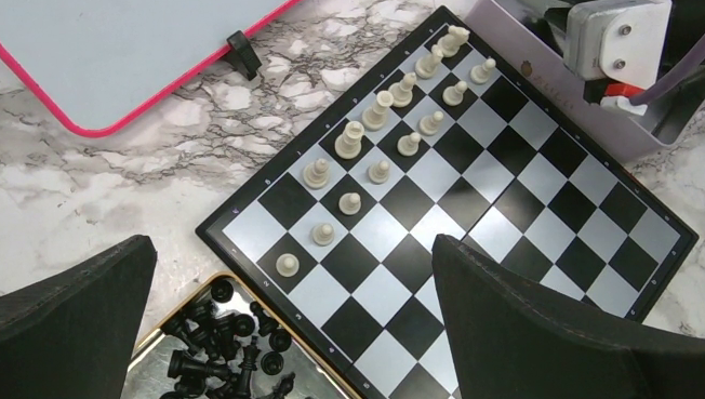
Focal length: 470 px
### between the spot at pixel (189, 315) and the spot at pixel (261, 18) which is further from camera
(a) the spot at pixel (189, 315)
(b) the spot at pixel (261, 18)
b

### What's the depth to the spot at pixel (187, 45)?
(a) 327 millimeters
(b) 205 millimeters
a

### I want to know how far the spot at pixel (187, 45) is from the spot at pixel (190, 10).
25 millimeters

### What's the z-distance of the spot at pixel (124, 15) from the camera?
(a) 734 millimeters
(b) 292 millimeters
(c) 463 millimeters
(d) 184 millimeters
b

### Next: the spot at pixel (668, 250) or the spot at pixel (190, 10), which is closer to the camera?
(a) the spot at pixel (668, 250)
(b) the spot at pixel (190, 10)
b

### What's the distance to the spot at pixel (28, 320) from the camera position?
(a) 114 millimeters
(b) 79 millimeters
(c) 241 millimeters
(d) 166 millimeters
b

